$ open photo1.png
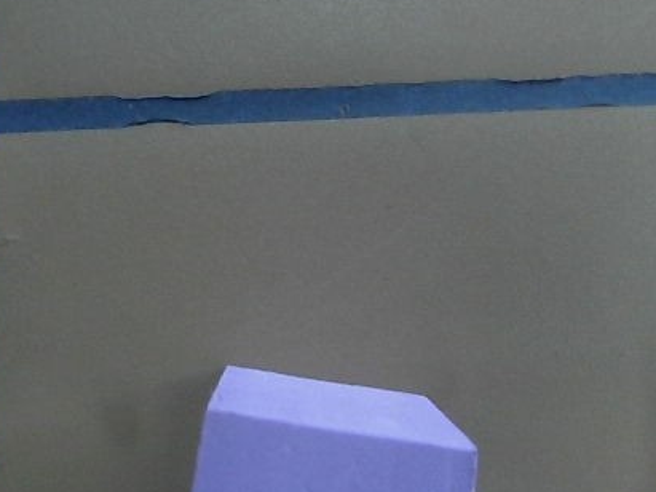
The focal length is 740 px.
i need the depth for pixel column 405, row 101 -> 8.8 inches.
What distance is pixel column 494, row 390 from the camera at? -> 8.8 inches.
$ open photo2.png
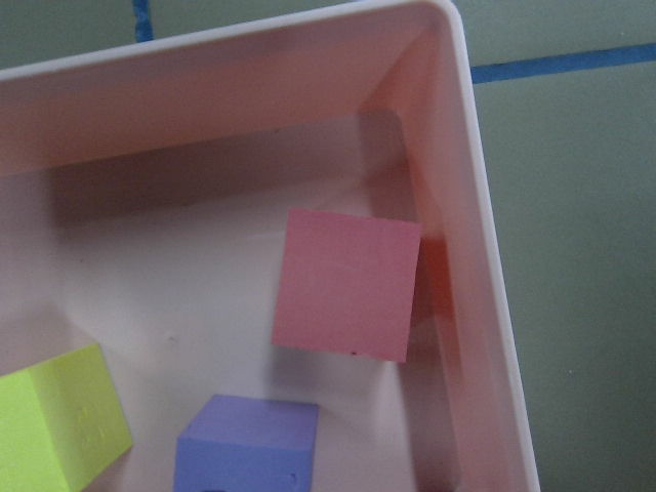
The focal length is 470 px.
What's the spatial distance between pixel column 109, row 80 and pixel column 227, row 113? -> 2.5 inches.
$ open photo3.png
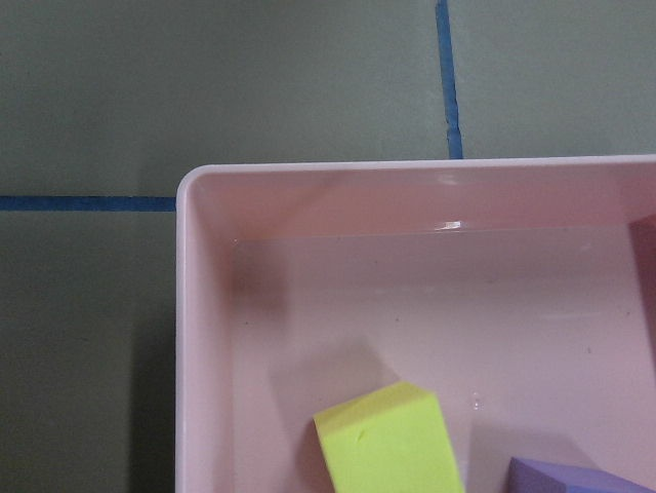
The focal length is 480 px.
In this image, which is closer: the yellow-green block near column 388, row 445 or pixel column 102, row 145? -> The yellow-green block near column 388, row 445.
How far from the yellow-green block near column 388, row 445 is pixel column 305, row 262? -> 5.0 inches.
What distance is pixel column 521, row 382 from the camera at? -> 12.2 inches.
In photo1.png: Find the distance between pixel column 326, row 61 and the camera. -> 8.8 inches.
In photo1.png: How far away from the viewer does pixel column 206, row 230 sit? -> 8.7 inches.
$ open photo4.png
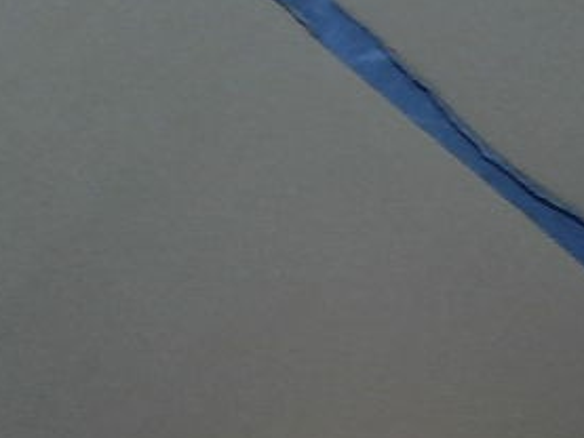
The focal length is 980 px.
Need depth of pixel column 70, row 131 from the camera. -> 9.1 inches.
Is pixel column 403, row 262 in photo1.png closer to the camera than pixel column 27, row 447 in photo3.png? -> Yes.
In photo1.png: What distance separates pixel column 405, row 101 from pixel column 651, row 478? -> 5.3 inches.
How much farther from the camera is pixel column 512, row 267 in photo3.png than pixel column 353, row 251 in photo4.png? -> 4.2 inches.
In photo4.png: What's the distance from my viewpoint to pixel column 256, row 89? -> 8.9 inches.
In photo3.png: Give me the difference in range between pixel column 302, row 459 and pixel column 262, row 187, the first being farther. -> 2.0 inches.
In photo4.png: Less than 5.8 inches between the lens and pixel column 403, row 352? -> No.
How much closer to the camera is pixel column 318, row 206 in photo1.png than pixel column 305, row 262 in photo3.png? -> 3.7 inches.
